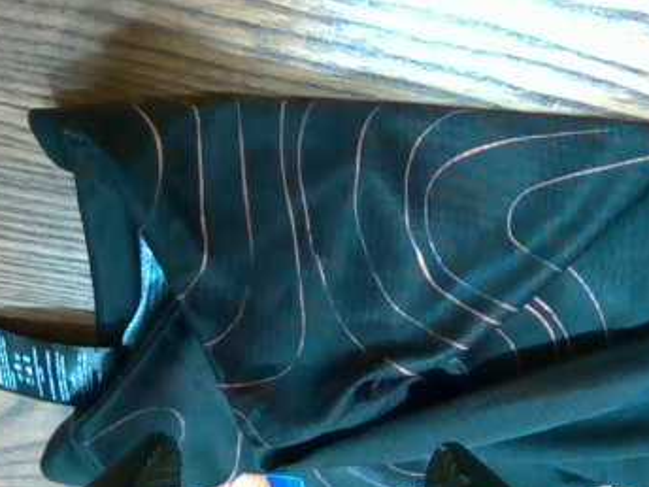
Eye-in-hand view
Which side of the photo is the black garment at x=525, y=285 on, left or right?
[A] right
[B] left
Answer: [A] right
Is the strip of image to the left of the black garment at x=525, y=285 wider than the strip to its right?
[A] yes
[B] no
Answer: [A] yes
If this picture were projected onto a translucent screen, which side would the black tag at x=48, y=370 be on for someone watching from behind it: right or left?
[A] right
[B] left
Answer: [A] right
